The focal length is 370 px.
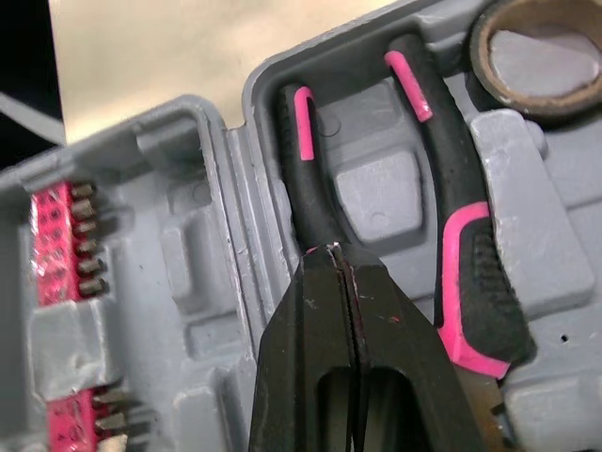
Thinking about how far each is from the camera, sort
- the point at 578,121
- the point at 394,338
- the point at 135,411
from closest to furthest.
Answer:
1. the point at 394,338
2. the point at 578,121
3. the point at 135,411

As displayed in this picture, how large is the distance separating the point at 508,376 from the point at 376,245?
0.160 ft

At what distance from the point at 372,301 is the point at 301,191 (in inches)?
2.02

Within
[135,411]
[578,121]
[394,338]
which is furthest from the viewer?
[135,411]

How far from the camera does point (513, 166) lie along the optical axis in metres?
0.10

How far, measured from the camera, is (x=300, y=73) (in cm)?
12.5

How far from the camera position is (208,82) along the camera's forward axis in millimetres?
153

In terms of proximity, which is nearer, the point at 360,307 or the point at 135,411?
the point at 360,307

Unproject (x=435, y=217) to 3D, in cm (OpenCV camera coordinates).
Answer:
(4.0, -0.3, 11.0)

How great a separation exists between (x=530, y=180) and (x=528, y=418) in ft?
0.20

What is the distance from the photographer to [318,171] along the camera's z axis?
11.4 centimetres

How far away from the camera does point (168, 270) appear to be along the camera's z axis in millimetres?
132

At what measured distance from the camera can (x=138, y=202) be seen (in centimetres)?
14.6

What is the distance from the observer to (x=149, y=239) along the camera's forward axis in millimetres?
141

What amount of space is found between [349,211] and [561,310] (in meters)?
0.06

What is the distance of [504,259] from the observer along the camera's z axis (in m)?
0.09

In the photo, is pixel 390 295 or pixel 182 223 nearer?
pixel 390 295

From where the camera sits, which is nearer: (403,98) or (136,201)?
(403,98)

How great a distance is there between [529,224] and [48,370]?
0.16m

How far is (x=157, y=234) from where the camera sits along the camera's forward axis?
0.14m

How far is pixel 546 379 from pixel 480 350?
21mm

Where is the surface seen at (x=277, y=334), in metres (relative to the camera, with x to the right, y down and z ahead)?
(-0.004, 0.019, 0.064)

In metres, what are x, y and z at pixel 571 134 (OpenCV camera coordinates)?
(0.076, -0.025, 0.102)
